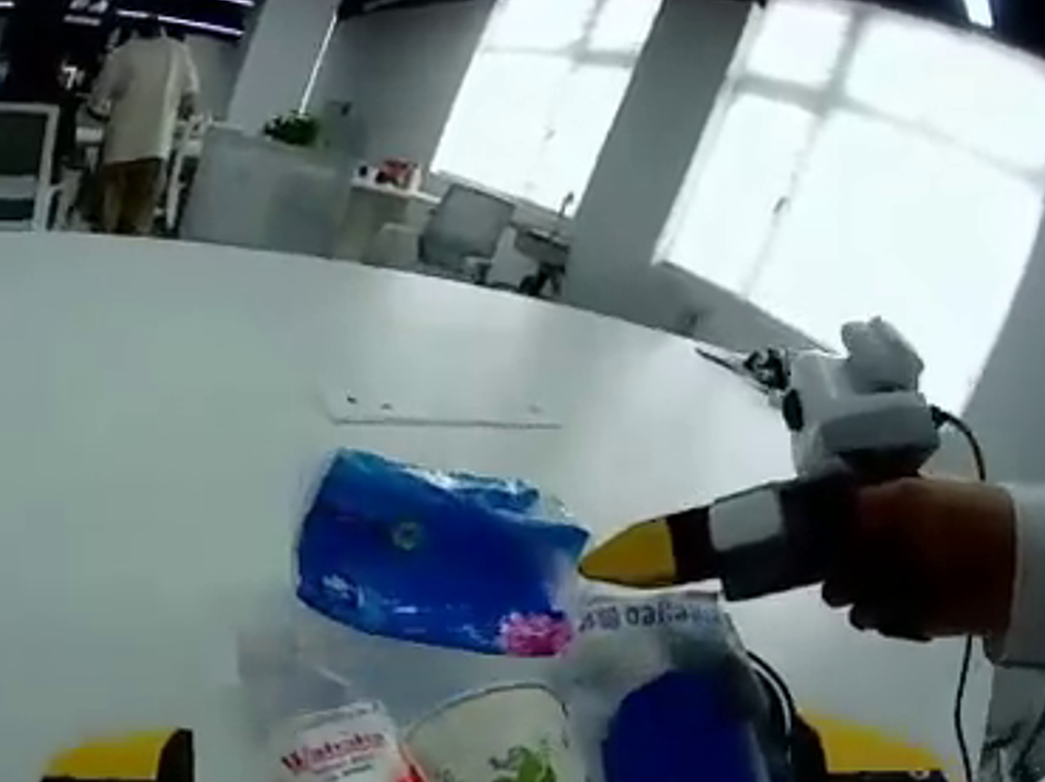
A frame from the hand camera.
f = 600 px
Image-space vertical direction needed to move the white paper cup onto the blue packet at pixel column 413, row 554: up or down?
A: down
B: up
B
The blue packet narrower than 2 in?
A: No
B: Yes
A
